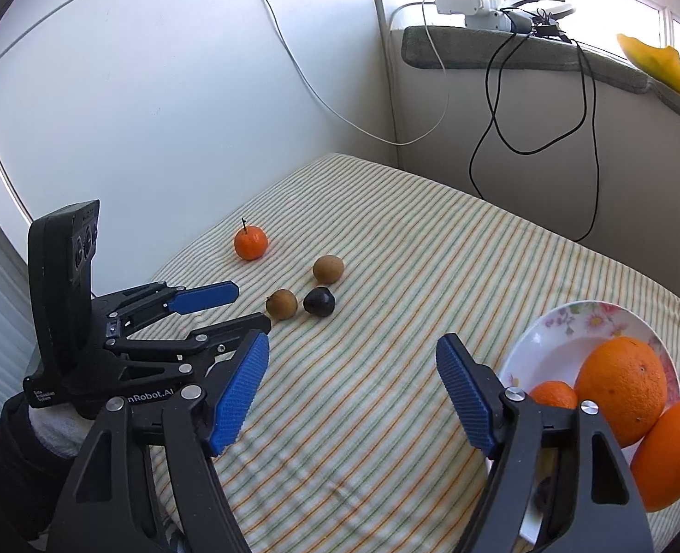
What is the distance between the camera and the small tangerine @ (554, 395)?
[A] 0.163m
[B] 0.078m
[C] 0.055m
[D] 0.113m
[D] 0.113m
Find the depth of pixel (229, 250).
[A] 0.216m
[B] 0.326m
[B] 0.326m
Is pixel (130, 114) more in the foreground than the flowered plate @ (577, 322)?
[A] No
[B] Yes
[A] No
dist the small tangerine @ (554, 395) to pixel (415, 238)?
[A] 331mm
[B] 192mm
[B] 192mm
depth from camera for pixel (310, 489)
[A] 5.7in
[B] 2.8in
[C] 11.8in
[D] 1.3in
[A] 5.7in
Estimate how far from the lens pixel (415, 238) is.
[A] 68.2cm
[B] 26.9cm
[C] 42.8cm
[B] 26.9cm
